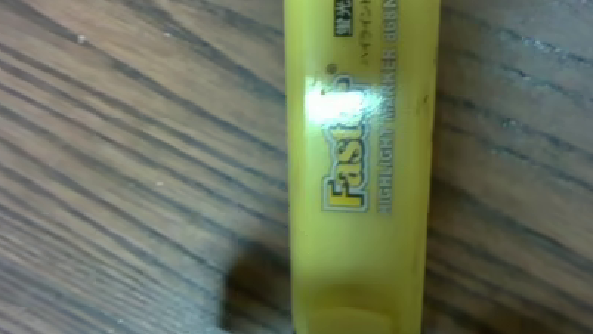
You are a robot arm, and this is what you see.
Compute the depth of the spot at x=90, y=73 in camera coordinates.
approximately 0.104 m
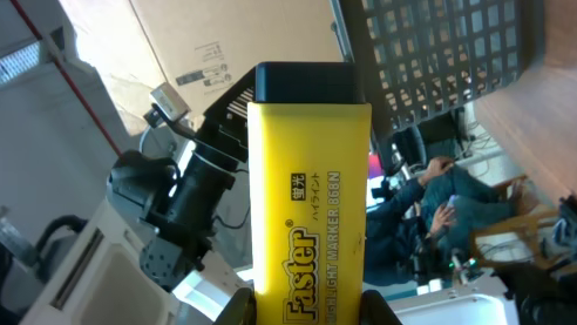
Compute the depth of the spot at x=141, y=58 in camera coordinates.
approximately 0.860 m
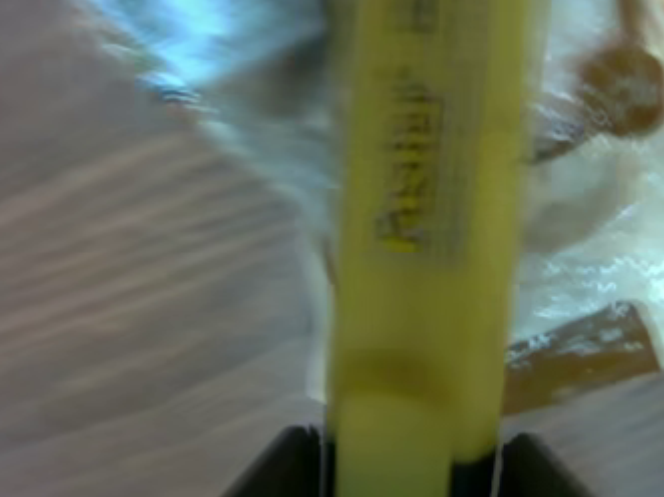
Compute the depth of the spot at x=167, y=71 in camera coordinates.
approximately 0.161 m
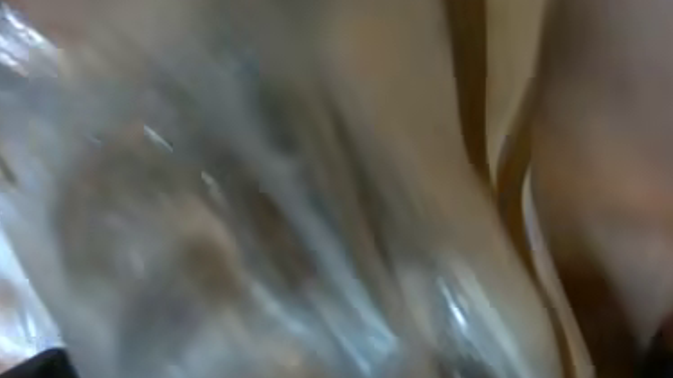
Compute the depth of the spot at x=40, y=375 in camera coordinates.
approximately 0.086 m
